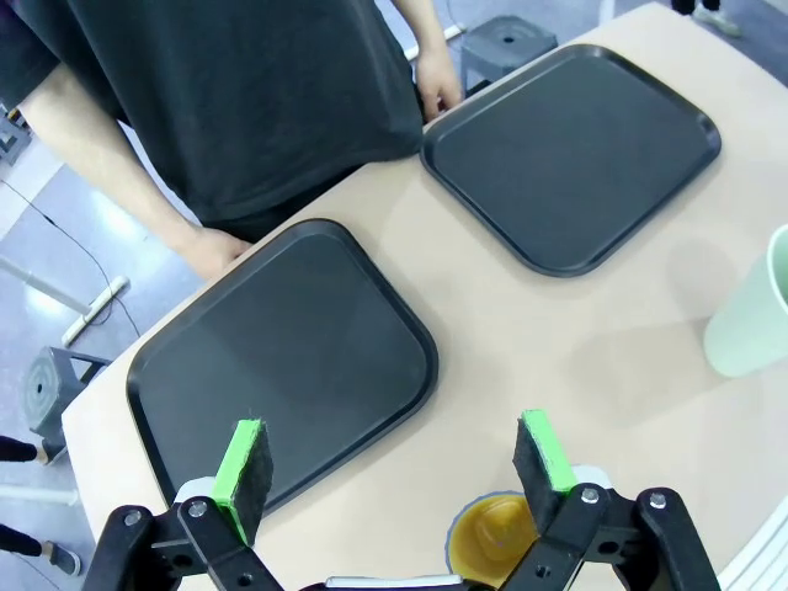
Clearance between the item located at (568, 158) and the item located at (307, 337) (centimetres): 11.9 centimeters
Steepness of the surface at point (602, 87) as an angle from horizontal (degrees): 1°
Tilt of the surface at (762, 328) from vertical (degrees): 4°
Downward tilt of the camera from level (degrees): 63°
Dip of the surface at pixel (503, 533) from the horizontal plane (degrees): 32°
